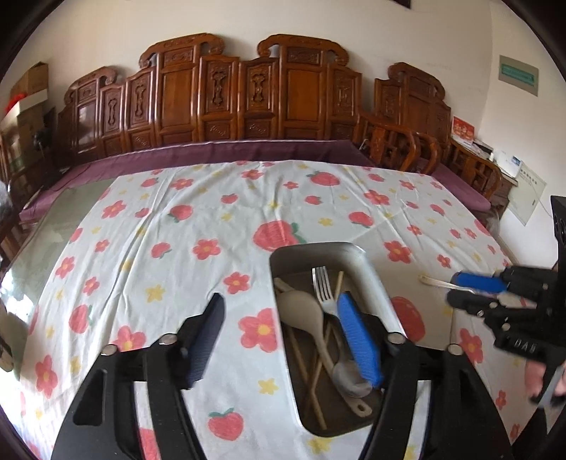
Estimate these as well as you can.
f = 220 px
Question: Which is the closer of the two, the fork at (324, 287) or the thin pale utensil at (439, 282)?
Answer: The fork

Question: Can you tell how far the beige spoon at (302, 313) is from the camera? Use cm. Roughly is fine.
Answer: 22 centimeters

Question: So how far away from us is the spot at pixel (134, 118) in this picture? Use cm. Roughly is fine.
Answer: 91 centimeters

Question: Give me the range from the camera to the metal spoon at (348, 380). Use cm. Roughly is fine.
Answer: 18 centimeters

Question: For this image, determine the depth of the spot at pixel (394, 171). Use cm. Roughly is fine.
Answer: 63 centimeters

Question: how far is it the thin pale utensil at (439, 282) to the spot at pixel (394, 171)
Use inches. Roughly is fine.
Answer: 18 inches

